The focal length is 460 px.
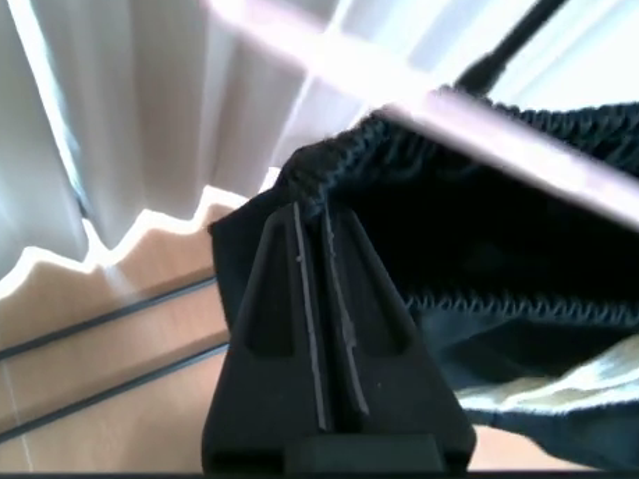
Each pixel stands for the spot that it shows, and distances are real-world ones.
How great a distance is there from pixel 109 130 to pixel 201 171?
277 millimetres

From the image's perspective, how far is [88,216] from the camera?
0.899 metres

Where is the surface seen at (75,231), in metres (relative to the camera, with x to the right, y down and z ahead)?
(-0.519, -0.016, 0.914)

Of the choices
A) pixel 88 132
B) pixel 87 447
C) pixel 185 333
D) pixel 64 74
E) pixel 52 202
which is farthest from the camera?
pixel 185 333

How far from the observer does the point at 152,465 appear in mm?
953

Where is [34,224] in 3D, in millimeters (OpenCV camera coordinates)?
(-590, -30, 878)

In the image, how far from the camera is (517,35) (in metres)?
0.435

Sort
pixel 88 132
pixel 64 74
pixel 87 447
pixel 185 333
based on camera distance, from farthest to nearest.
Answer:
pixel 185 333 → pixel 87 447 → pixel 88 132 → pixel 64 74

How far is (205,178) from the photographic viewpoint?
3.504 ft

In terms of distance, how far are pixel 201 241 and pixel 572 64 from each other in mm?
1217

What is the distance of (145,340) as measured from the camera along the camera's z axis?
1.047 meters

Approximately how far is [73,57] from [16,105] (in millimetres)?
125

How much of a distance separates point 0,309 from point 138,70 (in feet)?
2.251

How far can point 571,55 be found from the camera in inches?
52.56

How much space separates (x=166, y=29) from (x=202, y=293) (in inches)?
27.26

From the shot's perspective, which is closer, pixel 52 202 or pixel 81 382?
pixel 52 202

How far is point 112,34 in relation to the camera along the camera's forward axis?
0.572 metres

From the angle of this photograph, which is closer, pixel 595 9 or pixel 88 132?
pixel 88 132

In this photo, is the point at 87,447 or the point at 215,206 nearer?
the point at 87,447

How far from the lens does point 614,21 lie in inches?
49.39

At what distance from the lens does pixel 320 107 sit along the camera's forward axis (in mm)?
1056

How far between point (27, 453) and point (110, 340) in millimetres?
278

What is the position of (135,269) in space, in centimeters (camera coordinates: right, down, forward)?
(-46.7, 7.6, 110.8)
